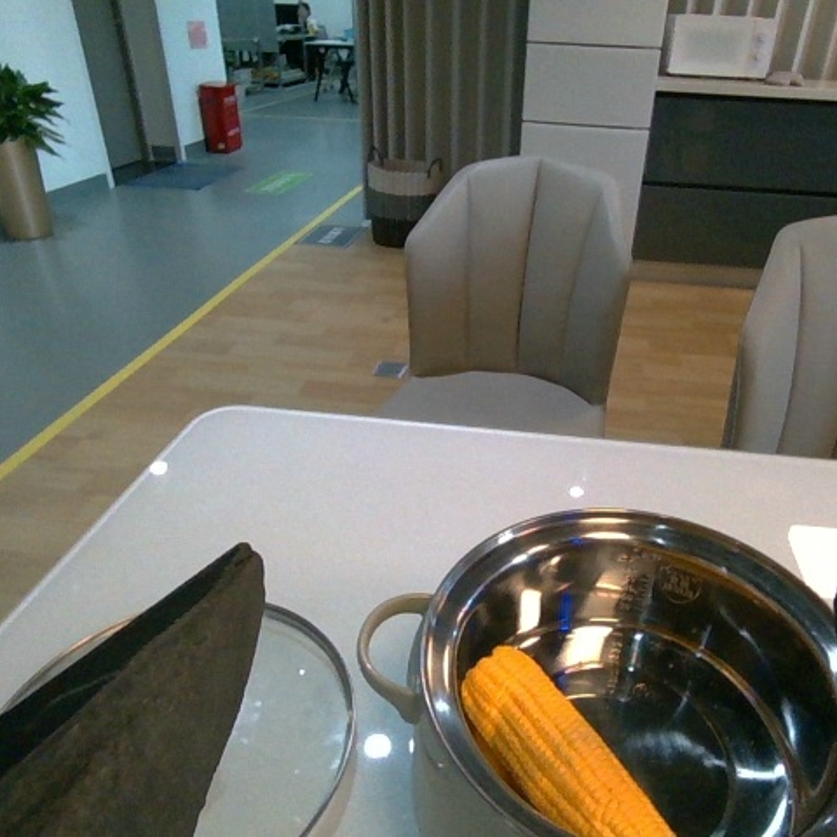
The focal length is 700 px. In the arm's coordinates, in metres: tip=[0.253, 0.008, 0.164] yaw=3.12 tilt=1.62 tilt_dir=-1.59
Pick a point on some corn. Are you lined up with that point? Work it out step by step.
Corn: pixel (557, 759)
Spot straight below the gripper: below the picture
Offset right in the picture ≈ 0.035 m
Offset up in the picture ≈ 0.156 m
Picture right, in the arm's axes = (cos(yaw), sin(yaw)) = (cos(3.12), sin(3.12)) = (-1.000, 0.022)
Picture up, in the arm's axes = (-sin(yaw), cos(yaw)) = (-0.022, -1.000)
Move = offset right · picture right + offset up · picture up = 0.035 · (-1.000, 0.022) + 0.156 · (-0.022, -1.000) = (-0.038, -0.155) m
Target = tip + move = (0.253, 0.008) + (-0.038, -0.155) = (0.215, -0.147) m
Distance to move = √((-0.038)² + (-0.155)²) = 0.160 m
Lined up (within 0.02 m)? 0.160 ≥ 0.02, so no
